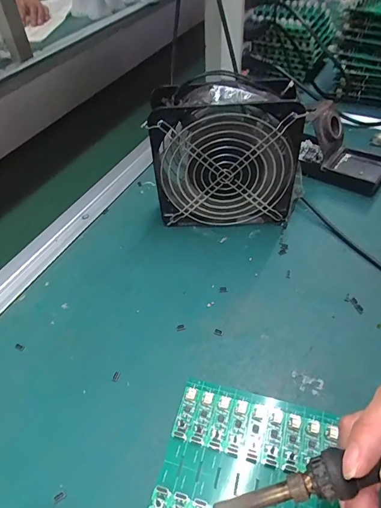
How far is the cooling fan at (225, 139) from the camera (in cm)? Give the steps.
Endpoints: (143, 126), (304, 126)
Physical size ≈ 17.7 cm
Size in pixels = 304 - 143 = 161 px
Focal length ≈ 370 px
Depth = focal length * physical size / size in pixels = 370 * 17.7 / 161 = 40.7 cm
